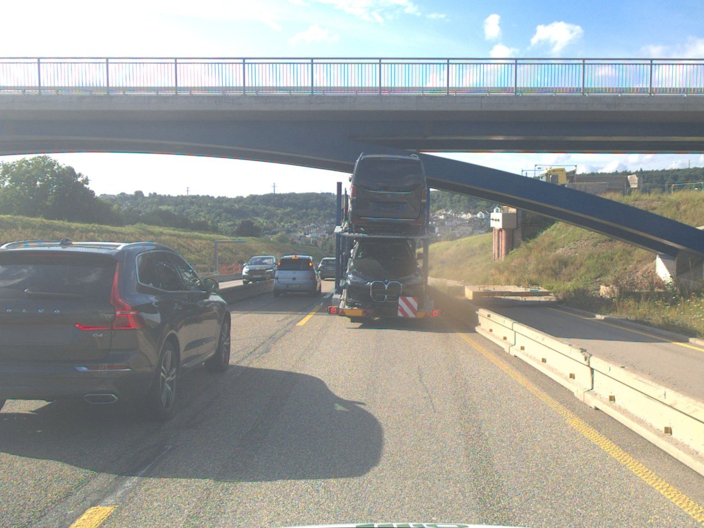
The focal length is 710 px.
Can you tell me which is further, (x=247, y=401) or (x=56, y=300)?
(x=247, y=401)

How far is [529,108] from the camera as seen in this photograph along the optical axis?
84.1ft

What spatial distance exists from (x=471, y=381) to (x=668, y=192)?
45.9m

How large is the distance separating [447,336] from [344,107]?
13640mm

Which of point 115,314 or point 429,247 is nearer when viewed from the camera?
point 115,314

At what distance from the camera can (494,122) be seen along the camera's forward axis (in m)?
28.3

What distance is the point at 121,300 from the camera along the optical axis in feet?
18.3

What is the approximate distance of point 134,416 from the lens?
5.82 m

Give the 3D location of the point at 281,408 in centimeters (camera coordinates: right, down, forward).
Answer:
(-71, 140, 730)

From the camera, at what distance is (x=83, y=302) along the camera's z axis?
17.3 ft

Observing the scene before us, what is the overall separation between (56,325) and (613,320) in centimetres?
1508

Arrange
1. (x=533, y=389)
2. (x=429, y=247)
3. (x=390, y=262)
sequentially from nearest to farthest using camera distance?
(x=533, y=389), (x=390, y=262), (x=429, y=247)

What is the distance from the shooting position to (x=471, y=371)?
973 centimetres

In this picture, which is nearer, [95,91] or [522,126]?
[95,91]

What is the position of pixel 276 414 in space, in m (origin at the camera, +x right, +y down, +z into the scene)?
(-0.74, 1.41, 7.02)

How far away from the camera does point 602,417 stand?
7002 mm

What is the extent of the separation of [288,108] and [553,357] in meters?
18.2

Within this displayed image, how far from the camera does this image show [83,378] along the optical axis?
5288 mm

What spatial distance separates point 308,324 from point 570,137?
17.4 m

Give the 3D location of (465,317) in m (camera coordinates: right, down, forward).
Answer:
(2.77, 1.26, 17.29)

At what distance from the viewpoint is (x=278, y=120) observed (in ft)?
92.6

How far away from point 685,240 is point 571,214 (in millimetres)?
6071

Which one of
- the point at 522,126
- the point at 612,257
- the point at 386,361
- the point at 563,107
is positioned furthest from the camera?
the point at 612,257
